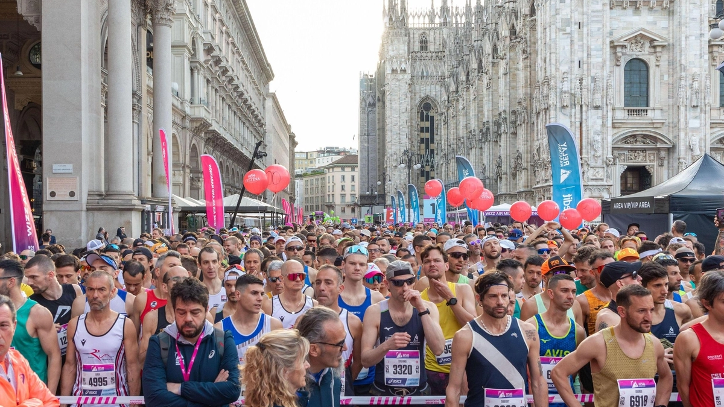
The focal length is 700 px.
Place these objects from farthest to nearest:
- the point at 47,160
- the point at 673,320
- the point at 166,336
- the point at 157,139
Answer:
the point at 157,139 → the point at 47,160 → the point at 673,320 → the point at 166,336

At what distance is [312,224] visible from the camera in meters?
27.7

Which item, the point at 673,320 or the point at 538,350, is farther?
the point at 673,320

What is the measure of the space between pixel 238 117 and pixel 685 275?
51.1 m

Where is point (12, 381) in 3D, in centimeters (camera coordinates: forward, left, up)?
(370, 182, -93)

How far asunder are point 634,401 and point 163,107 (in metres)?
21.2

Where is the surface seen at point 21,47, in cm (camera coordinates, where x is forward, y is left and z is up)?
(2509, 1203, 550)

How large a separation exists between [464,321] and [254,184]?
14.4 metres

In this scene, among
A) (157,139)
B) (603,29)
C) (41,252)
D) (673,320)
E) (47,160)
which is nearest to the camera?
(673,320)

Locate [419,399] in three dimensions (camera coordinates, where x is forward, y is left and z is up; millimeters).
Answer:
(5270, -434, -1489)

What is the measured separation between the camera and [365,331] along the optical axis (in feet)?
17.5

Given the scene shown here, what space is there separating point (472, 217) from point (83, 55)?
1562cm

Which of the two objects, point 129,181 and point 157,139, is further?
point 157,139

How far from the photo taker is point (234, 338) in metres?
5.37

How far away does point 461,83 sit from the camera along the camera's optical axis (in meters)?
73.1

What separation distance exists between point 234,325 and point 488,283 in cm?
207

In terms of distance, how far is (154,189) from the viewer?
91.0ft

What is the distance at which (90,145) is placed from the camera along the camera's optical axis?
17.7 m

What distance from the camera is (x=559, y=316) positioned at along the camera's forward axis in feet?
18.4

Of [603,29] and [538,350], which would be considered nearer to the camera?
[538,350]

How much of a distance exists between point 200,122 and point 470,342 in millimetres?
33508

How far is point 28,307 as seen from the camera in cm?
567

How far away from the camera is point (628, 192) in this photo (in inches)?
1606
